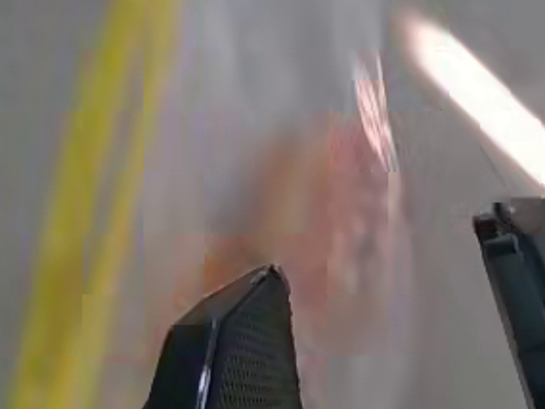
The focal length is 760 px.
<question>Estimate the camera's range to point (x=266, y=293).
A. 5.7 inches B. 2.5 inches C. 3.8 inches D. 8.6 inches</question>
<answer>C</answer>
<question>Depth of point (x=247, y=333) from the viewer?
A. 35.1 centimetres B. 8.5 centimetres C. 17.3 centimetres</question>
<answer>B</answer>
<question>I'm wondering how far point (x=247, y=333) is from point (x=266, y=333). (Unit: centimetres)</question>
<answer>0.7 centimetres</answer>
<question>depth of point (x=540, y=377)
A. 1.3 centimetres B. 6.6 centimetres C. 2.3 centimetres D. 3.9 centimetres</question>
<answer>B</answer>
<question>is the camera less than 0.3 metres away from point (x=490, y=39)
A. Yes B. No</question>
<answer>B</answer>
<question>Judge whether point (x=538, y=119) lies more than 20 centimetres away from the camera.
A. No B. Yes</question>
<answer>B</answer>
